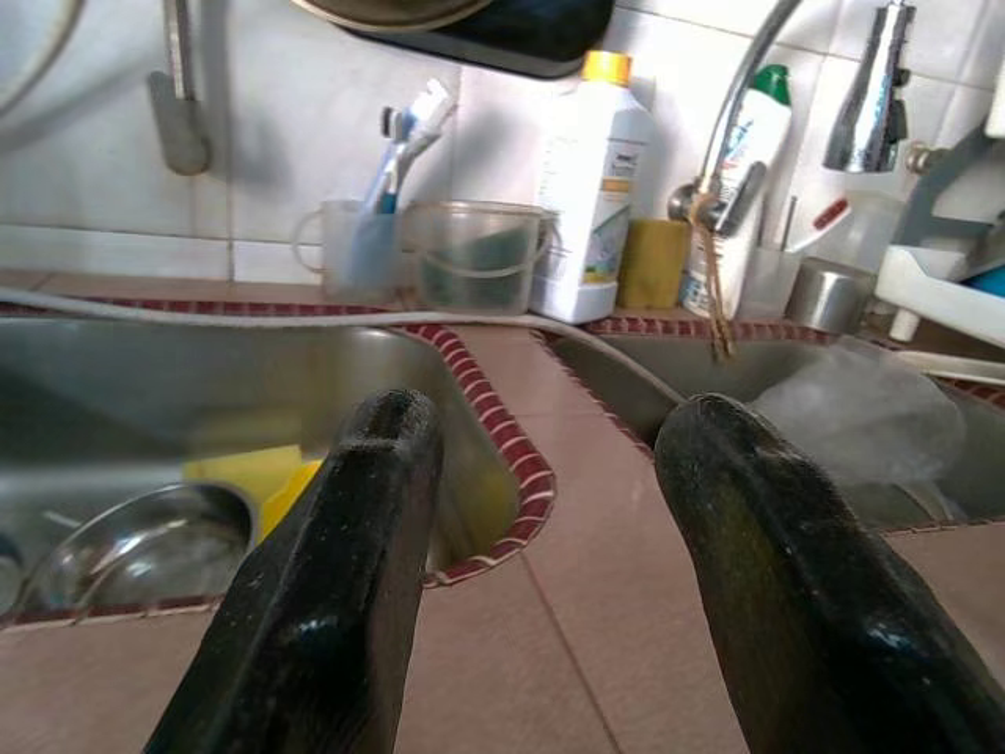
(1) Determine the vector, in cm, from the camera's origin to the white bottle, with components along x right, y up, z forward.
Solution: (7.6, 19.2, 50.2)
